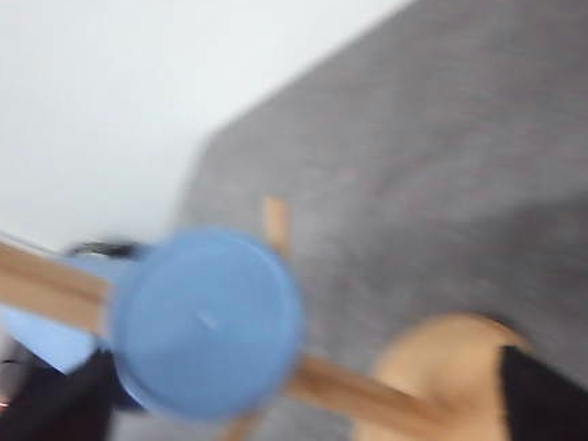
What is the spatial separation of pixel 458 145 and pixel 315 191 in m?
0.204

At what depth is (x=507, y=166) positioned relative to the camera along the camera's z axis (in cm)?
44.7

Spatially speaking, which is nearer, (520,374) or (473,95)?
(520,374)

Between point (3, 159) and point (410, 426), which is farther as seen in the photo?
point (3, 159)

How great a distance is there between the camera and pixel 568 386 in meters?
0.107

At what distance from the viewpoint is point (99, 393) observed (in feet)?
0.373

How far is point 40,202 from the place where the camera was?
139.1 cm

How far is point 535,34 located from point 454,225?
164 millimetres

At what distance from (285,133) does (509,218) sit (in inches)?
16.84

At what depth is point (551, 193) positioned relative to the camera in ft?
1.323

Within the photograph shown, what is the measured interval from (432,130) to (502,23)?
0.106 meters

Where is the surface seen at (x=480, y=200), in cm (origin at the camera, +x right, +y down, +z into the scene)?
(13.8, -1.5, 45.5)

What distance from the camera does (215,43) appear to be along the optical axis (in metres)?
0.841

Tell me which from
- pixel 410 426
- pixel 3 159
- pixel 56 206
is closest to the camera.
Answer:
pixel 410 426

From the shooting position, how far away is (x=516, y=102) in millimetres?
469

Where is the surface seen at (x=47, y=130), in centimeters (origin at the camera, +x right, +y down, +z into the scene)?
(-44.4, -16.2, 113.0)

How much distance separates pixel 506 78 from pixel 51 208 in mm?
1166

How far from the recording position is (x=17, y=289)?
0.861ft

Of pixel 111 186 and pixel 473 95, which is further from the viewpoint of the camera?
pixel 111 186

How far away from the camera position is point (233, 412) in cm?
13.8

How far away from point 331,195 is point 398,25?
207 millimetres

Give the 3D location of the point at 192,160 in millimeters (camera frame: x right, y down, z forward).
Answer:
(-180, -106, 1104)

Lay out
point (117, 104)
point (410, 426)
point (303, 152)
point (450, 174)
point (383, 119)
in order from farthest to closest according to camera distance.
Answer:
point (117, 104) > point (303, 152) > point (383, 119) > point (450, 174) > point (410, 426)
